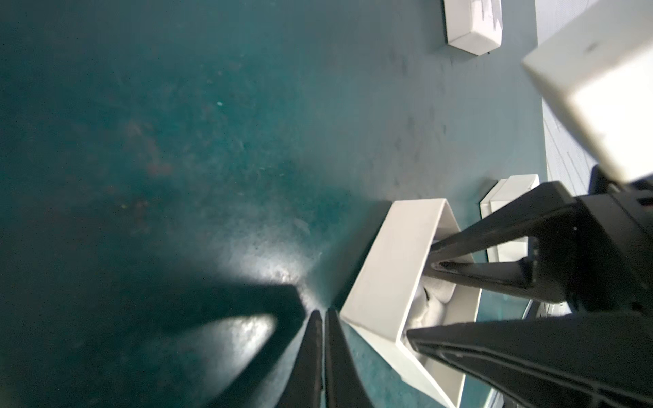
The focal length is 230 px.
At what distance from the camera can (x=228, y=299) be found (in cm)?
8.1

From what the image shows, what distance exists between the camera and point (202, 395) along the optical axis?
76 millimetres

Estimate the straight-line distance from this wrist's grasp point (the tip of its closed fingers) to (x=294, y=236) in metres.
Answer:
0.04

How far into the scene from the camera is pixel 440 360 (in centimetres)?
12.5

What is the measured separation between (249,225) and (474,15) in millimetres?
223

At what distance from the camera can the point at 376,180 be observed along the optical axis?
0.13 meters

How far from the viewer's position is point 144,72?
0.07 metres

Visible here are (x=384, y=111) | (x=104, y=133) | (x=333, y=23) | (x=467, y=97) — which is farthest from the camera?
(x=467, y=97)

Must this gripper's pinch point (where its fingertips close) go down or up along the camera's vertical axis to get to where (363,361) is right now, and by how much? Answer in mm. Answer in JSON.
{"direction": "down", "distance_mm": 33}

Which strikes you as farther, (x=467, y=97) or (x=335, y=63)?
(x=467, y=97)

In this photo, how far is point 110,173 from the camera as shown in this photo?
0.206 feet

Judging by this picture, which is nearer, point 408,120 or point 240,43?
point 240,43

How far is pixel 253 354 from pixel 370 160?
0.10 m

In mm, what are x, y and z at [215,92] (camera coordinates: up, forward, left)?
(34, 80, 37)

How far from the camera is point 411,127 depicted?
155 mm

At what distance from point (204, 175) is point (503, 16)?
40.6 cm

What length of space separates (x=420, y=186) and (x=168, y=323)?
155 mm

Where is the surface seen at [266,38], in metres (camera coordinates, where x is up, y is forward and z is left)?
(0.059, 0.091, 0.023)

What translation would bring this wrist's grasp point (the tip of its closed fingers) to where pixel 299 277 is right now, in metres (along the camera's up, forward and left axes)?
(0.018, 0.004, 0.010)

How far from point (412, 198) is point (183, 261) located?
0.442ft

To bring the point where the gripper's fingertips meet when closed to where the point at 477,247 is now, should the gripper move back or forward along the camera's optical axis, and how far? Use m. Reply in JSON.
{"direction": "forward", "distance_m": 0.042}

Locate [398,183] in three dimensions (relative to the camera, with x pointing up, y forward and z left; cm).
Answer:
(0.8, 14.5, -4.8)

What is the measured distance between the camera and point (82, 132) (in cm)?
6.0

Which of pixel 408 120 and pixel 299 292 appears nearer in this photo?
pixel 299 292

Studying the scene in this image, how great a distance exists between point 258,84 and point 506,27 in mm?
376

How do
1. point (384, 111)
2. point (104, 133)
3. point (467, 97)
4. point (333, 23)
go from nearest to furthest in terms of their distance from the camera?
point (104, 133) < point (333, 23) < point (384, 111) < point (467, 97)

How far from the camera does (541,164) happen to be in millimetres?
413
